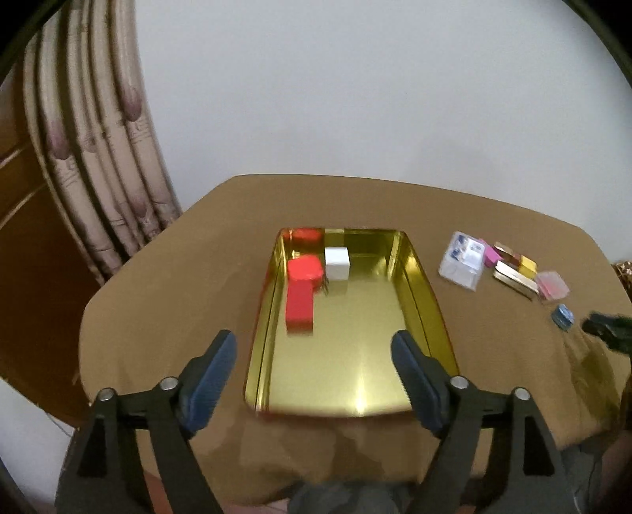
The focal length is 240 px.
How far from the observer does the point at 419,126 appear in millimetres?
483

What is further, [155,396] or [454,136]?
[454,136]

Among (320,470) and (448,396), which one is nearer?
(448,396)

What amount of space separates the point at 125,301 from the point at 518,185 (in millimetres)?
884

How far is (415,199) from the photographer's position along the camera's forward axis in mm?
507

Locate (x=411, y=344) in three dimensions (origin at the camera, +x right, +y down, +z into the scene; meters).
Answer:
(0.040, 0.034, 0.094)

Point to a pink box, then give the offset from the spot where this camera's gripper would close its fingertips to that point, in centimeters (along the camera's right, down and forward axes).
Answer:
[489,255], offset (29.3, -4.9, 21.0)

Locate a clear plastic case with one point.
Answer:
(462, 261)

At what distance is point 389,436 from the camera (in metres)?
0.180

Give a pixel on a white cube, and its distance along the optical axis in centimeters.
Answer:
(336, 262), 33.1 centimeters

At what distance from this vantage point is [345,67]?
1.471ft

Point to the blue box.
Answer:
(562, 315)

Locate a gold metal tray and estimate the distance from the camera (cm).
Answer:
[418,273], 29.6 cm

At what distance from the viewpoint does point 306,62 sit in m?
0.461

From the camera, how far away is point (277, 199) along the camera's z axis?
543mm

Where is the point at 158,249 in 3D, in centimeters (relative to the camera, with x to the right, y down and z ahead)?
(-32.5, -3.0, 42.8)

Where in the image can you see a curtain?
(98, 158)

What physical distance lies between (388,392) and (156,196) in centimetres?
88.9

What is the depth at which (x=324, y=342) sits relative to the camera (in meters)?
0.274

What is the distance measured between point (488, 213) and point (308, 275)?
1.483ft

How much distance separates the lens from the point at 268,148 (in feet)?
2.104

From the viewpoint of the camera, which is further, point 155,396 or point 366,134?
point 366,134

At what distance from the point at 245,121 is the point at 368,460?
0.763 meters
